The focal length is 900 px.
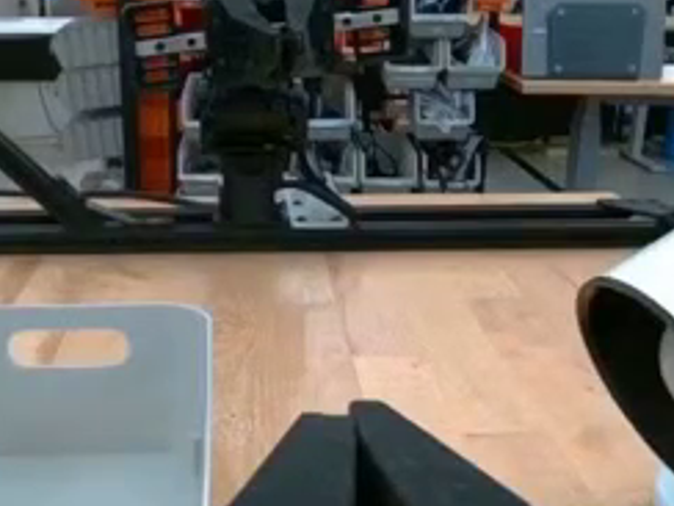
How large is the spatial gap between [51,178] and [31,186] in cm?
1.7

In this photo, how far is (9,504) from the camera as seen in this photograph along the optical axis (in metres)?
0.39

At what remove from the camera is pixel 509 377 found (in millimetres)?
542

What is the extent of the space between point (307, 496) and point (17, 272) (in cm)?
66.5

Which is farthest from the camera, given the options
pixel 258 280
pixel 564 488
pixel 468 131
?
pixel 468 131

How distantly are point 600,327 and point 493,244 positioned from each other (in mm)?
384

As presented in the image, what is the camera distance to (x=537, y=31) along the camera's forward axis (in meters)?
2.29

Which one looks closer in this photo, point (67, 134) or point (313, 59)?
point (313, 59)

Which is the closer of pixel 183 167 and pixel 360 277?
pixel 360 277

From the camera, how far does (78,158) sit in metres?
2.78

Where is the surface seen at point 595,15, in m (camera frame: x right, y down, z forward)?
(0.627, -0.581, 2.275)

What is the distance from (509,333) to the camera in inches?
23.86

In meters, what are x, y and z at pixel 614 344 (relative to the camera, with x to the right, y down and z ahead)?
(0.119, 0.040, 0.397)

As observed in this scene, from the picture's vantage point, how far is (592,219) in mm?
800

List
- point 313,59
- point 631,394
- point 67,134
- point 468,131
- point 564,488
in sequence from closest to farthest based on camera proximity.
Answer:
point 631,394, point 564,488, point 313,59, point 468,131, point 67,134

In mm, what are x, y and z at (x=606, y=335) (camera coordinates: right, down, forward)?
(115, 36, 395)

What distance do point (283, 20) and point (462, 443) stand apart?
0.29 metres

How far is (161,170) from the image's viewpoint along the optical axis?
258.4 cm

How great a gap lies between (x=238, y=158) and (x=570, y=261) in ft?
0.93

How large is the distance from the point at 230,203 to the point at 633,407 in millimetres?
432

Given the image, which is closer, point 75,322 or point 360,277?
point 75,322

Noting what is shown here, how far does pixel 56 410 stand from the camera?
42.3cm

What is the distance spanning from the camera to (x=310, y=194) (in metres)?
0.79
